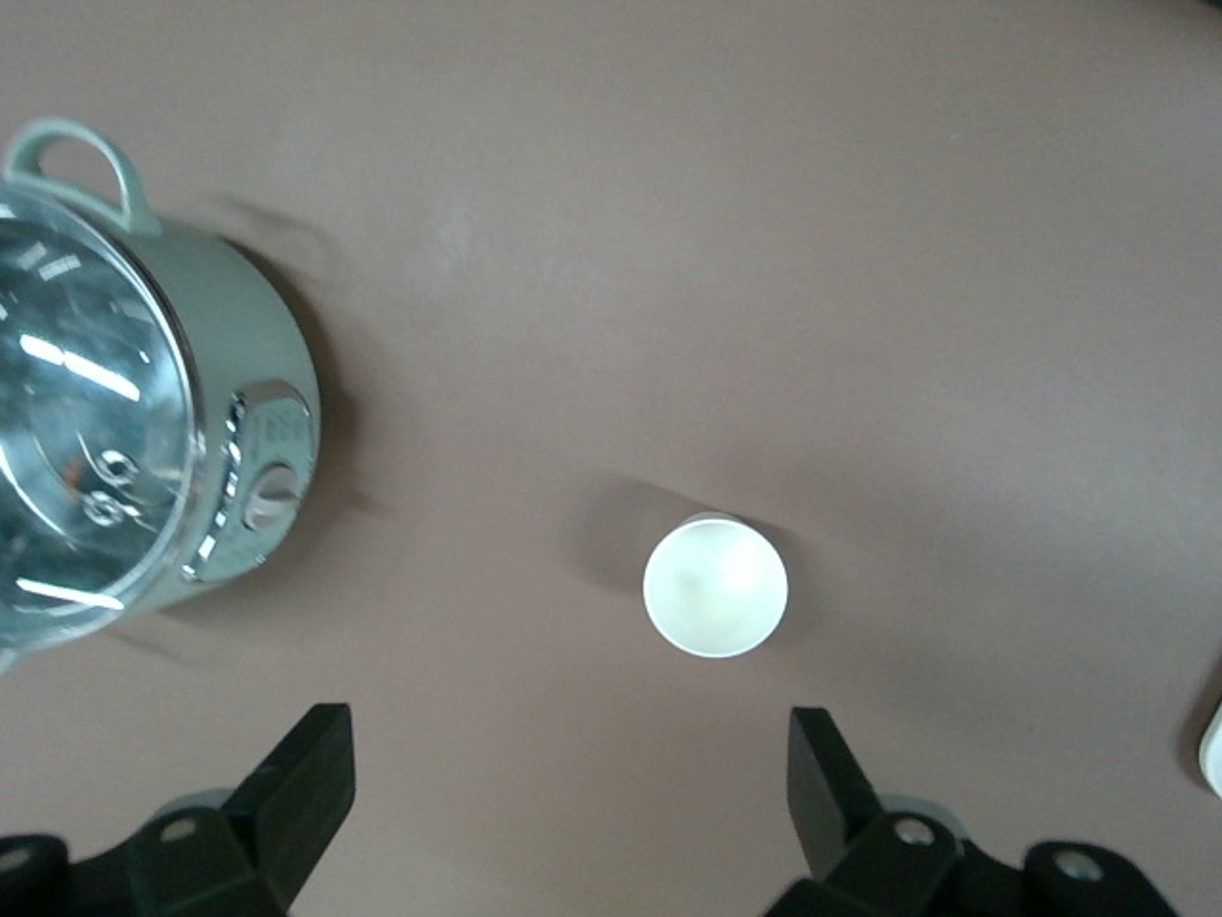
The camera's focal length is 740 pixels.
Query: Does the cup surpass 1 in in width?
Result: Yes
